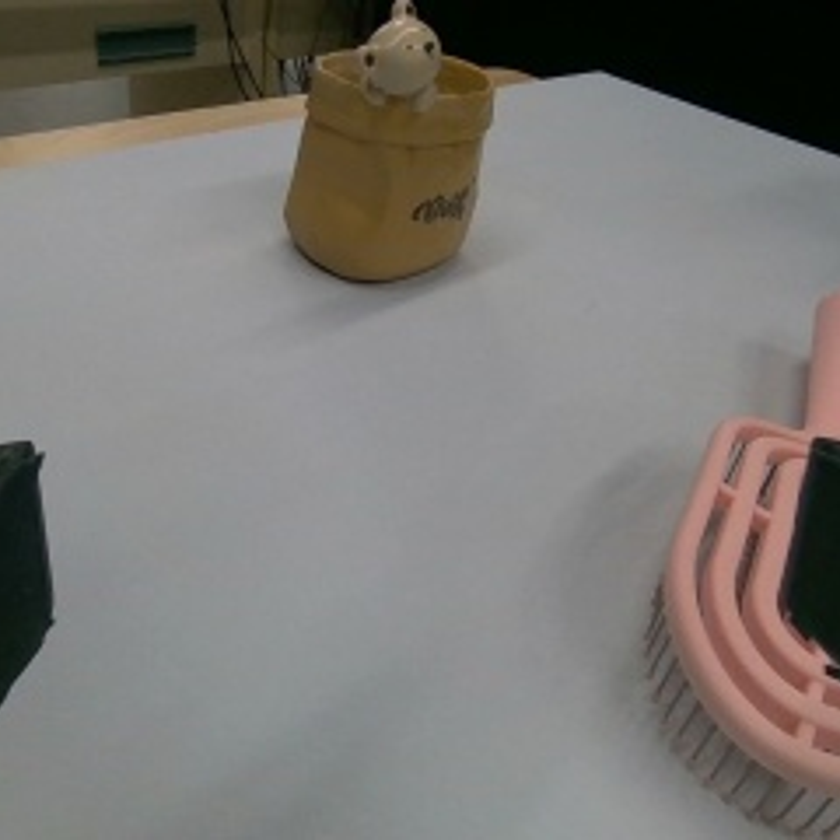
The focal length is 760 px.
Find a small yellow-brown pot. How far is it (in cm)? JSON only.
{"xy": [379, 201], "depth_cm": 30.0}
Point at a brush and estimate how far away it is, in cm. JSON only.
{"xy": [775, 733], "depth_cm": 15.0}
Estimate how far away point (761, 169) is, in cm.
50.8
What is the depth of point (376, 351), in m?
0.28
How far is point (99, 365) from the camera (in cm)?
26.0
